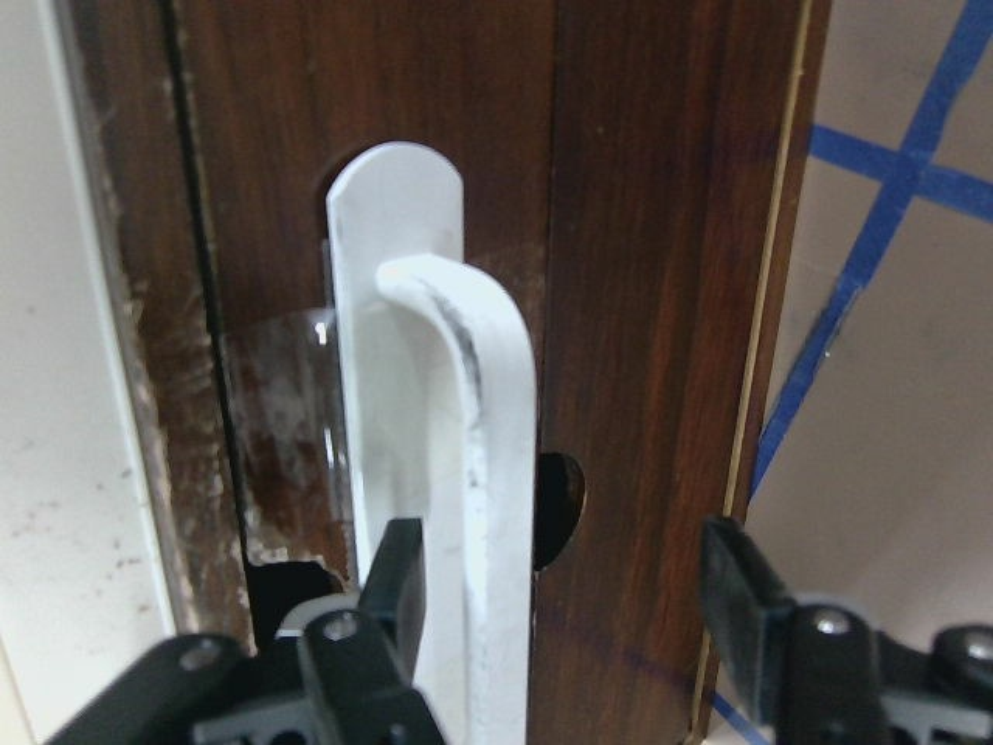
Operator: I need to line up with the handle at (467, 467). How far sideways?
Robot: Left: 0.7 in.
